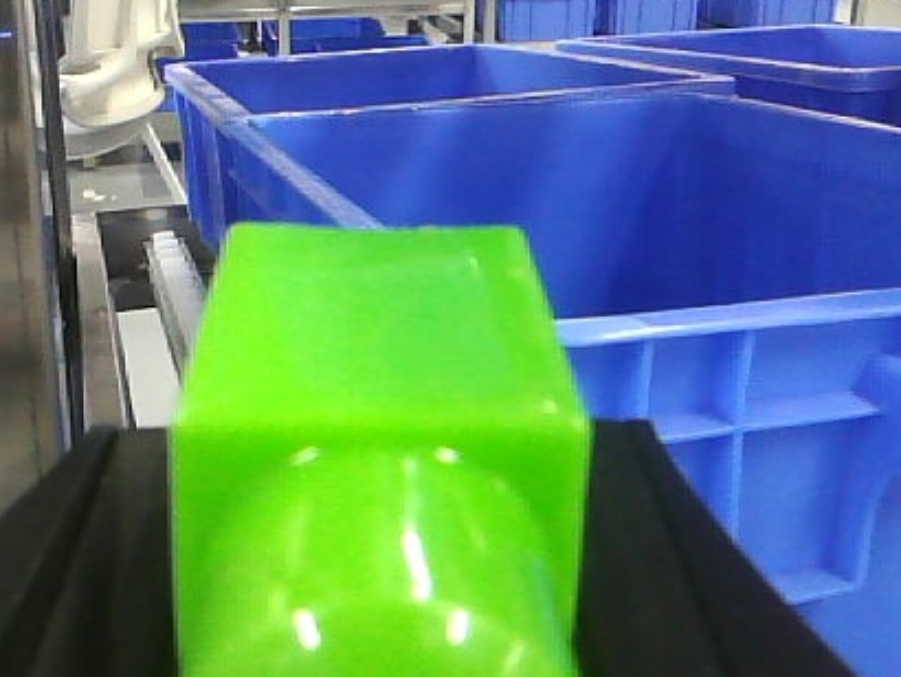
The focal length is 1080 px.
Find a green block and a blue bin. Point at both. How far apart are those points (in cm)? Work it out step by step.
Green block: at (376, 563), depth ≈ 7.9 cm
Blue bin: at (814, 306), depth ≈ 26.9 cm
Difference in the image plane ≈ 11.3 cm
Depth difference = 26.9 - 7.9 = 19.0 cm
Distance = √(difference in the image plane² + depth difference²) = √(11.3² + 19.0²) = 22.1 cm
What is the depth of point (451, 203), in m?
0.668
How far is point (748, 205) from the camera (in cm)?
66.9
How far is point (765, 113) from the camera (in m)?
0.624
